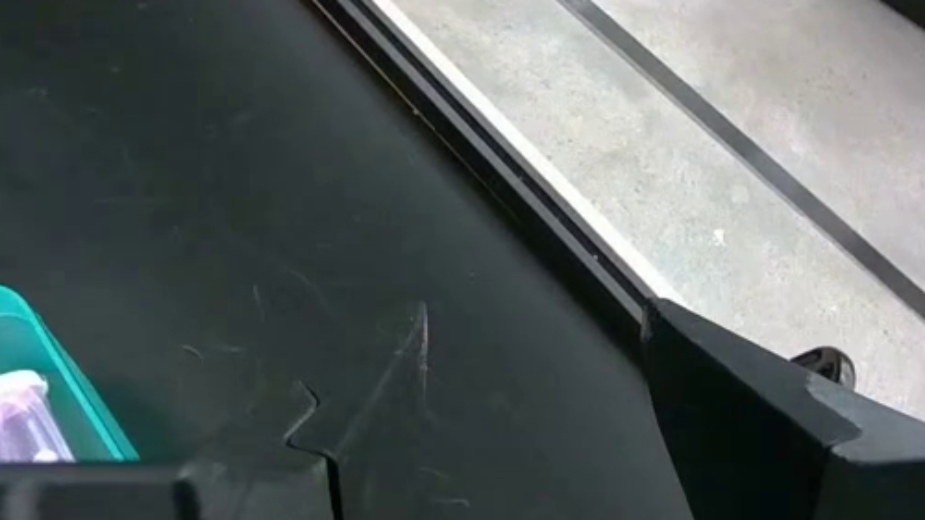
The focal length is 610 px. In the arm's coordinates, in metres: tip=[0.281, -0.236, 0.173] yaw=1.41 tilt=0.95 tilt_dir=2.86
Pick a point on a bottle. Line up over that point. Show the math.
Bottle: at (8, 415)
Going straight down, the gripper lands at: (448, 498)
Gap right in the image: about -0.164 m
Gap up in the image: about 0.017 m
Image right, in the arm's axes = (cos(yaw), sin(yaw)) = (cos(1.41), sin(1.41)) = (0.160, 0.987)
Image up, in the arm's axes = (-sin(yaw), cos(yaw)) = (-0.987, 0.160)
Move = gap right * image right + gap up * image up = -0.164 * (0.160, 0.987) + 0.017 * (-0.987, 0.160) = (-0.043, -0.159) m
Goal = tip + move = (0.281, -0.236) + (-0.043, -0.159) = (0.238, -0.395) m
Length of the move = sqrt((-0.043)^2 + (-0.159)^2) = 0.165 m
Lined up before moving (within 0.02 m)? 0.165 >= 0.02, so no
